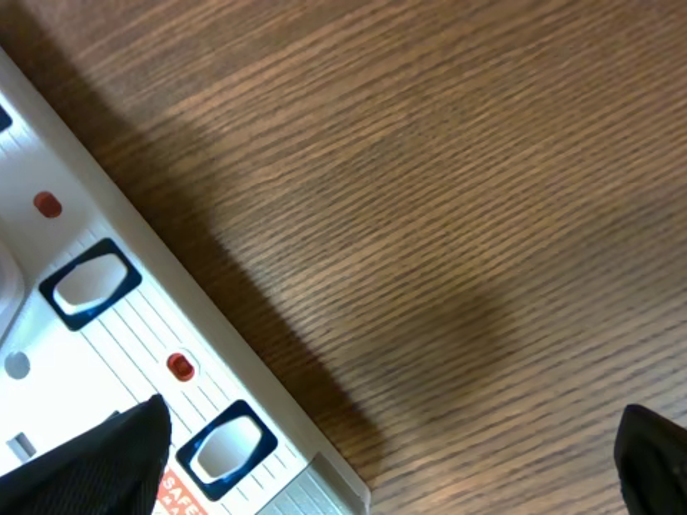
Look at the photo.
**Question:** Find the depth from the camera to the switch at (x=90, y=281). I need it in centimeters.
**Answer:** 11.6 cm

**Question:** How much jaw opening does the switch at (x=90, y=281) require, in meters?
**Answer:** 0.011 m

